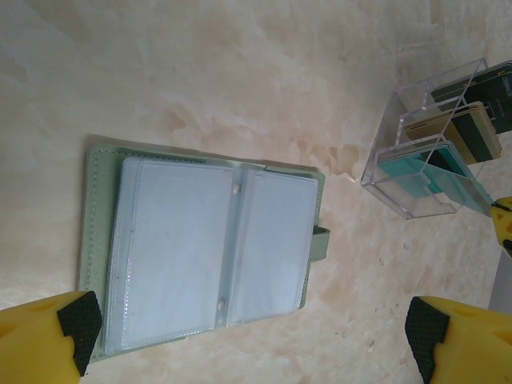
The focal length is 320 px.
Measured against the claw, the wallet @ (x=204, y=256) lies left.
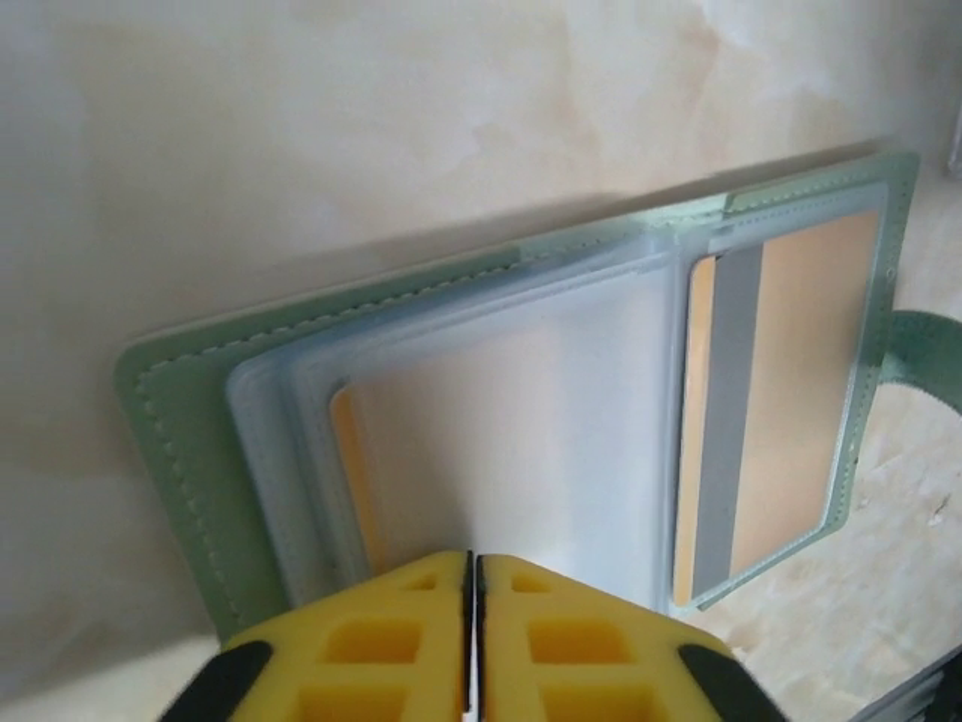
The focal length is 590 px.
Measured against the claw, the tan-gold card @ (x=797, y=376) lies right.
